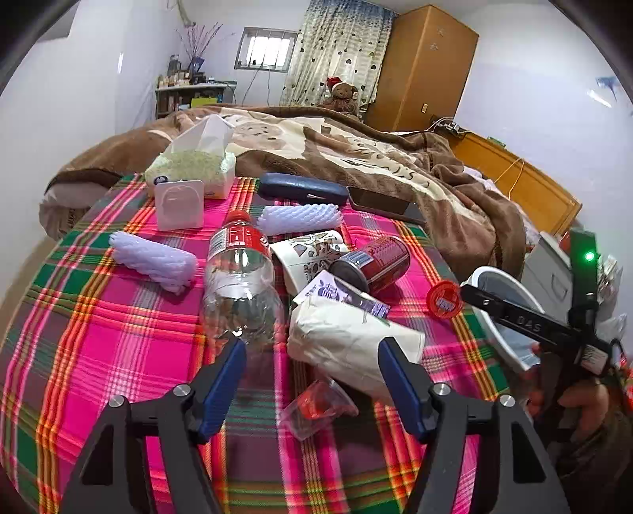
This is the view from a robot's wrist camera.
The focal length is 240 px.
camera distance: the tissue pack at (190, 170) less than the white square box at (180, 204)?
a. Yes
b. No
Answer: b
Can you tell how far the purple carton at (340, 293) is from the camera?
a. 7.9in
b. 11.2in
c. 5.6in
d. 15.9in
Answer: a
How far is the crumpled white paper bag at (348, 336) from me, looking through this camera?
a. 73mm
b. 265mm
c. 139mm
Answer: c
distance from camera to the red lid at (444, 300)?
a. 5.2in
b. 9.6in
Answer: b
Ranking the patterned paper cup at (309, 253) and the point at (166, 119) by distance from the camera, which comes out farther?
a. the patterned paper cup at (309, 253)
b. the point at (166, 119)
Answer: b
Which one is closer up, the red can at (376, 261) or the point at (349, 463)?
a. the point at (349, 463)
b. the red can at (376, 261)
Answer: a
